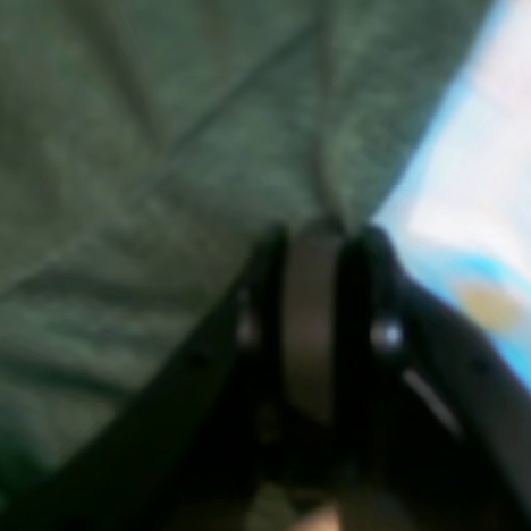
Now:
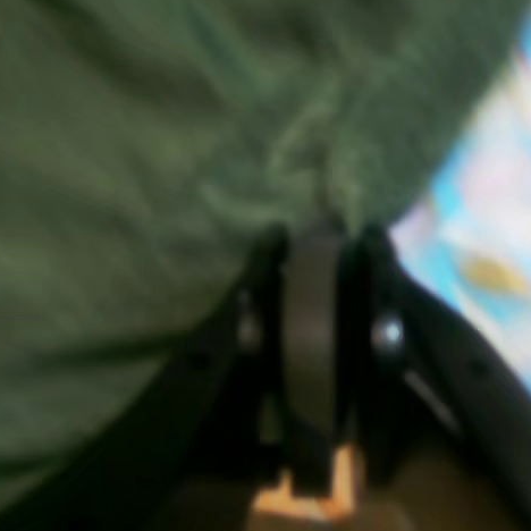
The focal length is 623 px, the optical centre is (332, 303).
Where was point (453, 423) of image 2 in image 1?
on the gripper
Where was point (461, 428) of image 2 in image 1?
on the gripper
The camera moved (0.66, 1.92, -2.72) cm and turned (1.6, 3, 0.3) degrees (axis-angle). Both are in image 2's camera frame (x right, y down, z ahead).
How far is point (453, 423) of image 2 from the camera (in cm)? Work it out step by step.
Same point in image 1: it moves with the camera, so can't triangulate
Estimated depth ~ 7.5 cm
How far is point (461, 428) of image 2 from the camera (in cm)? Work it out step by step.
Same point in image 1: it moves with the camera, so can't triangulate
Estimated depth ~ 7.3 cm
